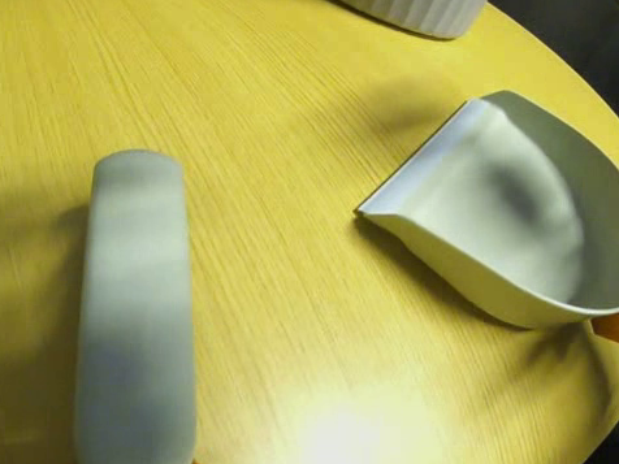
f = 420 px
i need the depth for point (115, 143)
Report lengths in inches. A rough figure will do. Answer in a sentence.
It's 8 in away.
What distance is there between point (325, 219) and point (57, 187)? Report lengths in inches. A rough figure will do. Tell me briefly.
Approximately 6 in.
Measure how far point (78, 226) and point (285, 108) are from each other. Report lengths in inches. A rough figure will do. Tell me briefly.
6 in
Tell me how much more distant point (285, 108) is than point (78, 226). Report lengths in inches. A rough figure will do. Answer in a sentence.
The gap is 3 in.
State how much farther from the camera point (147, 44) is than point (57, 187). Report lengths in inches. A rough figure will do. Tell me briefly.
Just about 3 in.
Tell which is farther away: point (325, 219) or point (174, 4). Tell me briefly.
Probably point (174, 4).
